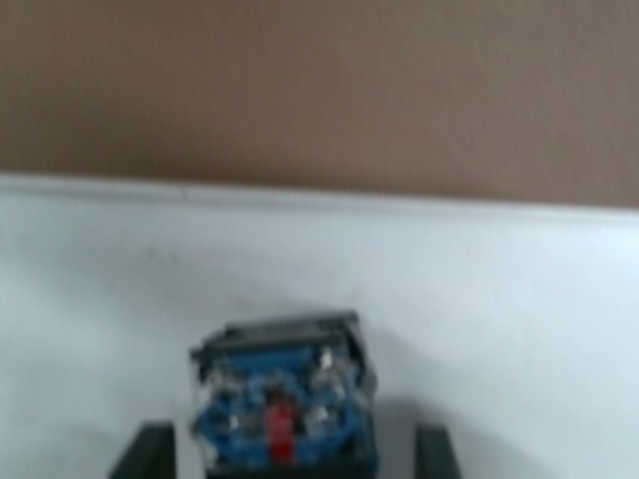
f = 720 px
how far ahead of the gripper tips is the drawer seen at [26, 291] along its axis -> Around 5.9 centimetres
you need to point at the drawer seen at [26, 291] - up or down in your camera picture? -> Up
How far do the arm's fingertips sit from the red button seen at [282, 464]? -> Around 1.0 centimetres
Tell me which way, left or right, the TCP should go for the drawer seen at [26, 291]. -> Left
